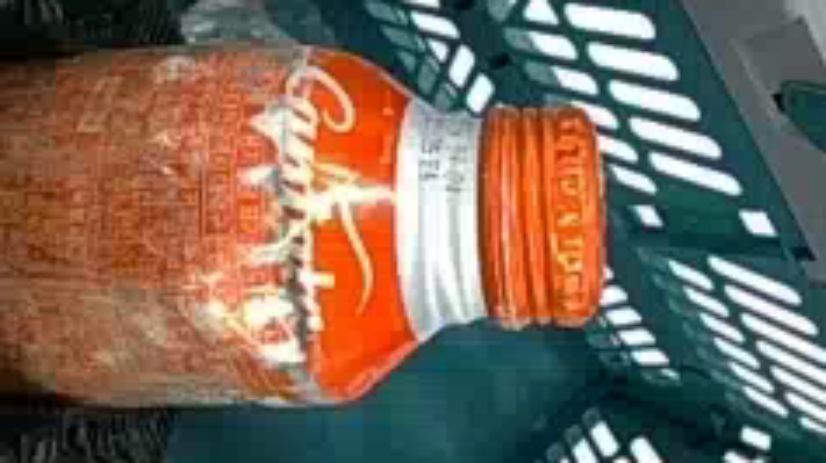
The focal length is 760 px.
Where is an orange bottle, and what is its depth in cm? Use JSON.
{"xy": [186, 224], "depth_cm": 12.2}
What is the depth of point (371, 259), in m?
0.127
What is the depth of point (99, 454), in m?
0.145
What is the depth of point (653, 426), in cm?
37.3
